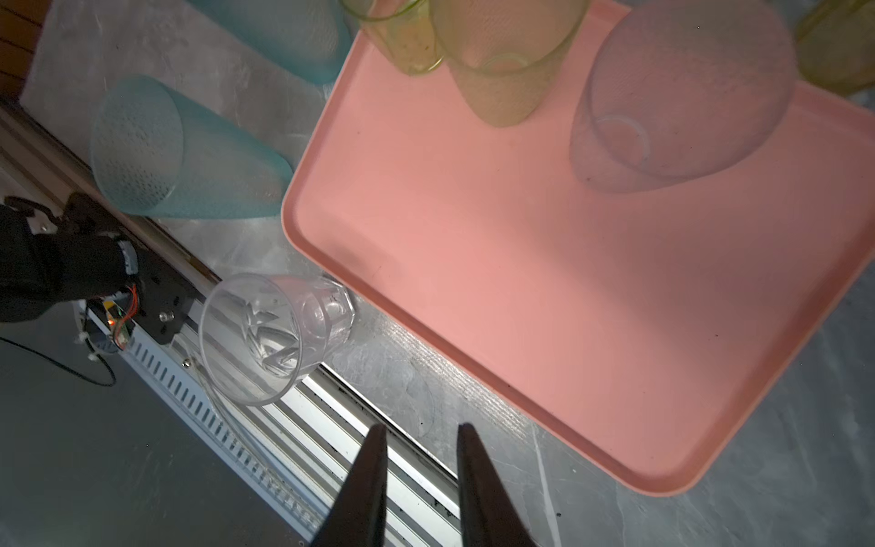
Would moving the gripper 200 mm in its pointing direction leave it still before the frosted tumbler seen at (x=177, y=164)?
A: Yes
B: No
B

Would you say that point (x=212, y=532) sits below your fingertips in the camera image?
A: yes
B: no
A

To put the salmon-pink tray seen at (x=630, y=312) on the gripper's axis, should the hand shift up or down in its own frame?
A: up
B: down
B

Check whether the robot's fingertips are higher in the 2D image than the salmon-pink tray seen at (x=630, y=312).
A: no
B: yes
A

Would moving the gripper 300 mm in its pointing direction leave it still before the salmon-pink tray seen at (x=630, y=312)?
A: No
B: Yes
A

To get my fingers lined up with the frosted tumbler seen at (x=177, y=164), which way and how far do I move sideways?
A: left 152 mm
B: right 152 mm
A

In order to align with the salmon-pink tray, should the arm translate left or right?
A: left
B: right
B

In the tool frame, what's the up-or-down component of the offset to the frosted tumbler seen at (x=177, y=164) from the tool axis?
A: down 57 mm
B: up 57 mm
B

